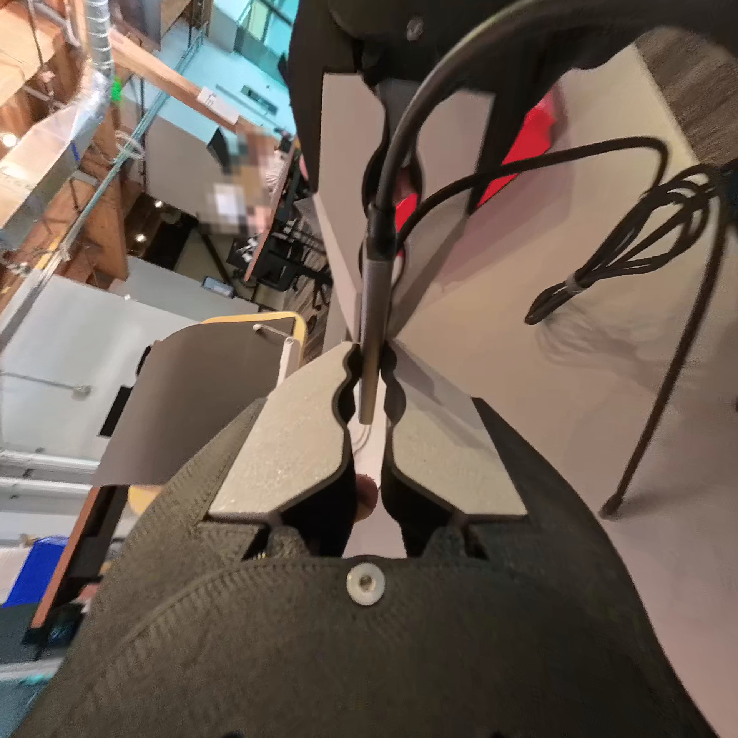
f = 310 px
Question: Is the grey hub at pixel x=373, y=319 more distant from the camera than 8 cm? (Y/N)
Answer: Y.

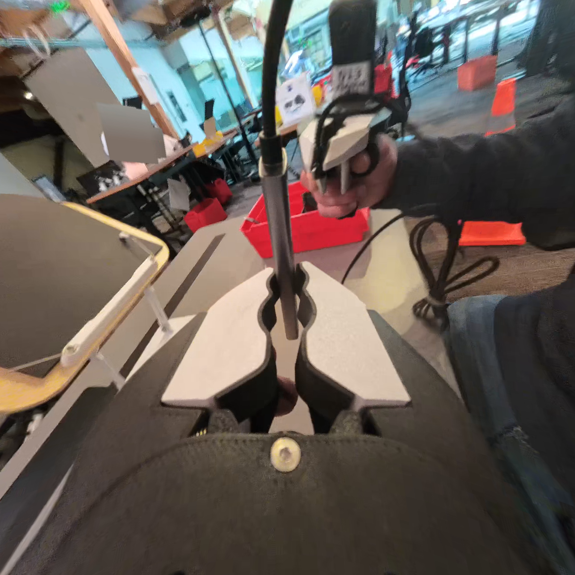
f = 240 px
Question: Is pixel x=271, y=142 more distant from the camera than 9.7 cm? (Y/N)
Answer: N.

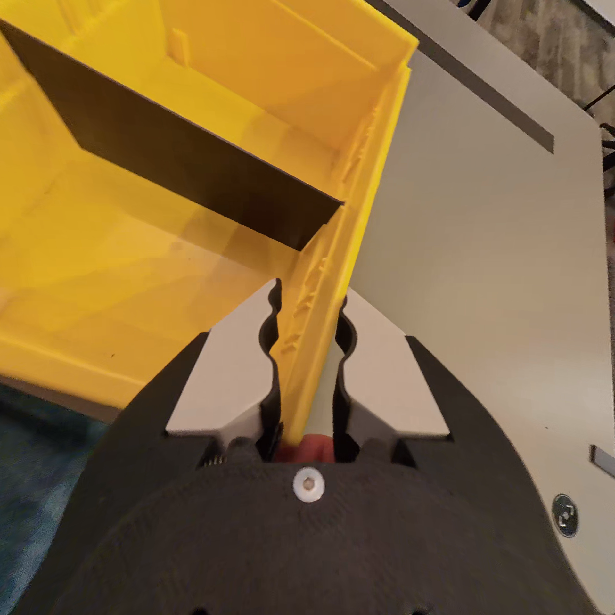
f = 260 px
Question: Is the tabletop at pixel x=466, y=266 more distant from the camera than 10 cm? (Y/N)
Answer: Y.

